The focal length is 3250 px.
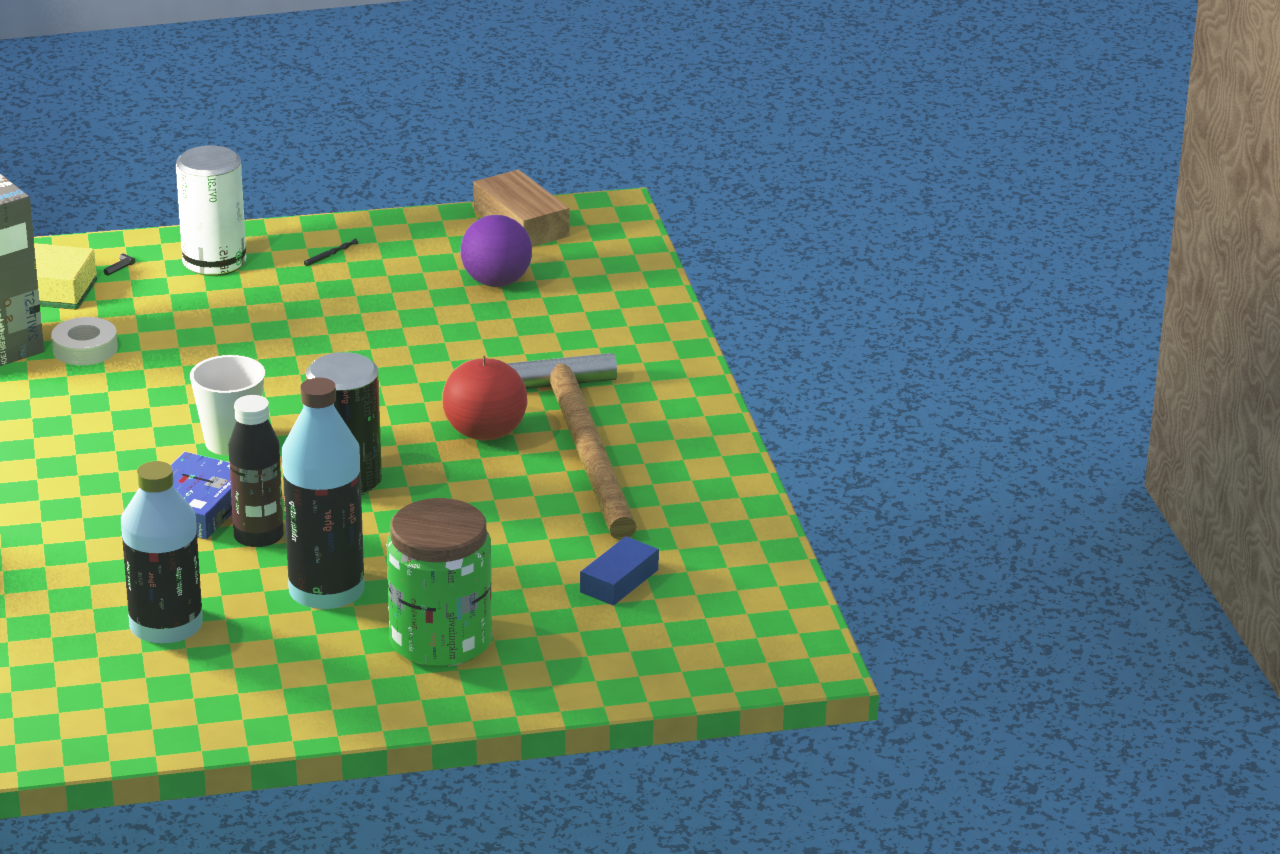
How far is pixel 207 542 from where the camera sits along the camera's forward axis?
2.941 meters

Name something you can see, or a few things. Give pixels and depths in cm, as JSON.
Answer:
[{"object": "block", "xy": [619, 570], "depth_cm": 286.9}]

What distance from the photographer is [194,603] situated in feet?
9.196

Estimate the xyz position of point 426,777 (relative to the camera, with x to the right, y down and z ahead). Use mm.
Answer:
(-262, 431, 3994)

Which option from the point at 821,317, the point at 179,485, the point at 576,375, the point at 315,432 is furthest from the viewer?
the point at 821,317

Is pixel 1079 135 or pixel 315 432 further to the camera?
pixel 1079 135

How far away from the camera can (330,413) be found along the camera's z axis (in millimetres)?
2778

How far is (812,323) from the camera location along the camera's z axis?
4987 millimetres

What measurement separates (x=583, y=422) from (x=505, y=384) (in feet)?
0.274

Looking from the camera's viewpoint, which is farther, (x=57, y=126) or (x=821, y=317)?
(x=57, y=126)

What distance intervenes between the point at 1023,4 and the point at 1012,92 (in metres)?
0.388

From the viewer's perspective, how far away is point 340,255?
11.205 feet

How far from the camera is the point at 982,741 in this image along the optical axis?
4.073 m

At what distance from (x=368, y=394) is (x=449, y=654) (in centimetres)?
30.7

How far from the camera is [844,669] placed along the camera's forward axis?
2.784 meters

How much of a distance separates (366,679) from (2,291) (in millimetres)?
662

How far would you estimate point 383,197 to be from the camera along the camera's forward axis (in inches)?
209.82

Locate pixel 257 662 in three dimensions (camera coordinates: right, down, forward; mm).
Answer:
(-327, 201, 2781)
